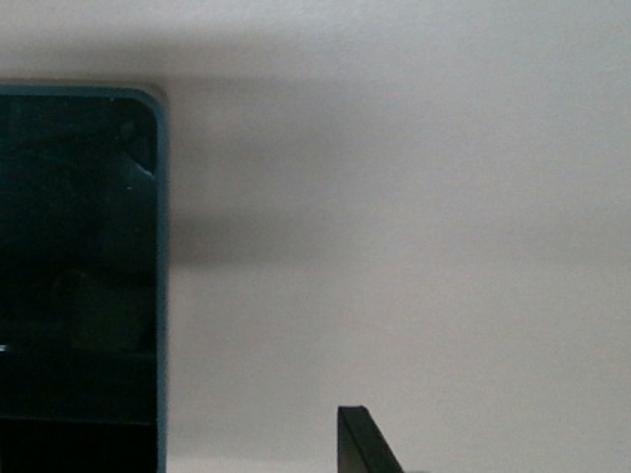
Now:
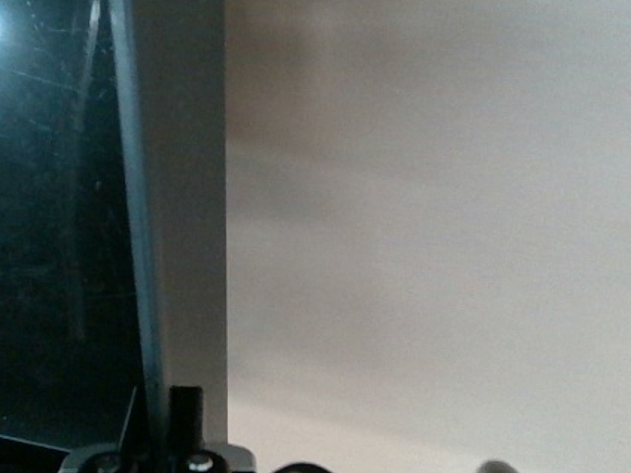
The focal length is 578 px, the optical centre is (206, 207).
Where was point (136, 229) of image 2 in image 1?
moved
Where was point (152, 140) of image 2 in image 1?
moved
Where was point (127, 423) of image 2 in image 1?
on the gripper
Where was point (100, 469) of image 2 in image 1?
on the gripper
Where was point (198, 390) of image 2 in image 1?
on the gripper
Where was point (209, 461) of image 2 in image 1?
on the gripper
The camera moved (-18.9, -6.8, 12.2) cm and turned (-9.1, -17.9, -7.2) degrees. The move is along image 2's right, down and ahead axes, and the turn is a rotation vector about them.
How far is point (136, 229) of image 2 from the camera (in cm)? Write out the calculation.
Match in image 1: it moved, so can't triangulate
Depth: about 12.1 cm
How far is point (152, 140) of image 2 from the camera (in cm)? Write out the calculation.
Match in image 1: it moved, so can't triangulate
Depth: about 12.0 cm
